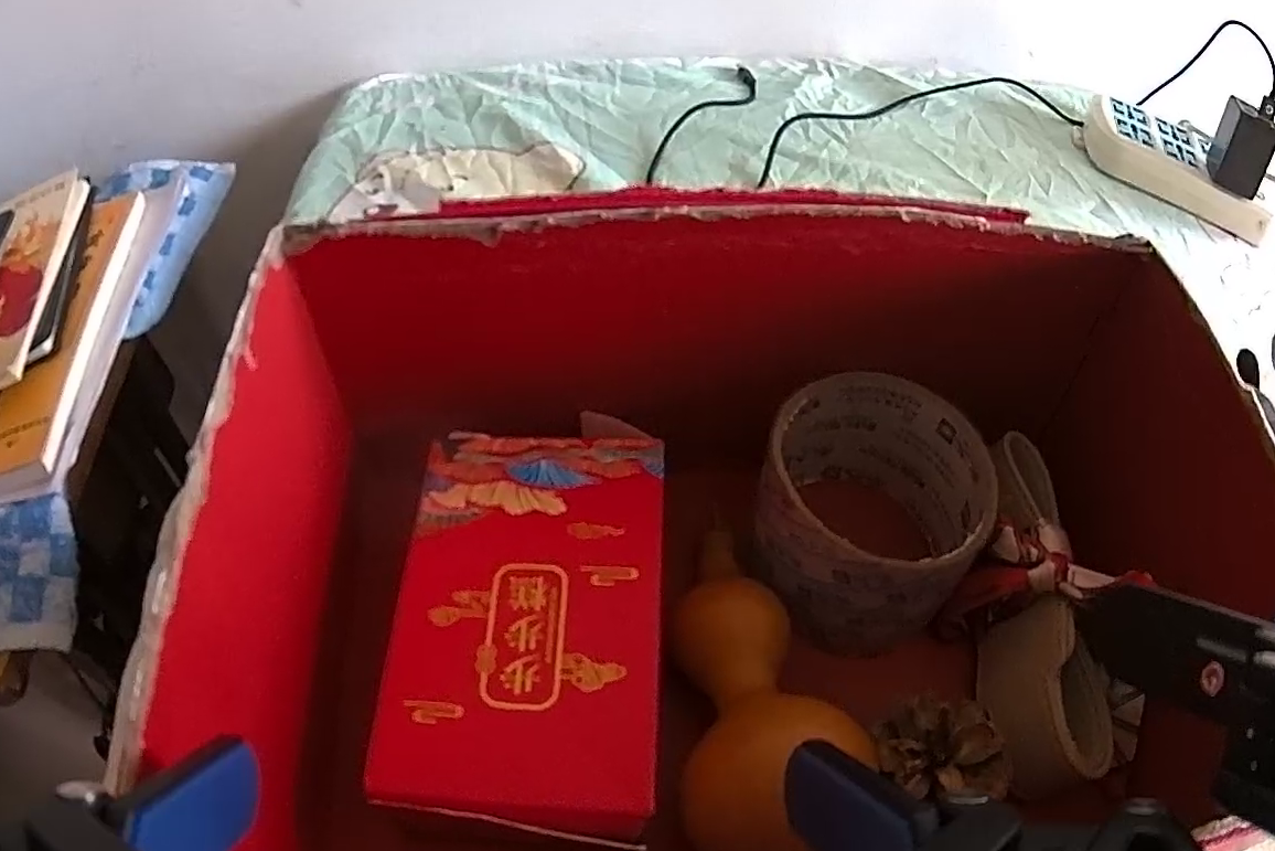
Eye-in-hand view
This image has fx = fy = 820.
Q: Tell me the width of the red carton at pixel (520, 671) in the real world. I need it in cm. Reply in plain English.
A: From the image, the width of the red carton at pixel (520, 671) is estimated at 7.9 cm.
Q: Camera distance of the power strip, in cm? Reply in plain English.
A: In camera coordinates, the power strip has a depth of 41.5 cm.
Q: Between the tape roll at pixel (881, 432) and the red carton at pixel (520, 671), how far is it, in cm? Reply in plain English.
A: Between the red carton at pixel (520, 671) and the tape roll at pixel (881, 432), the distance is 16.4 cm.
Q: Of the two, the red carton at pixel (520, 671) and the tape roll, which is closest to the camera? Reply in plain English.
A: Of the red carton at pixel (520, 671) and the tape roll, the shallower in depth is the red carton.
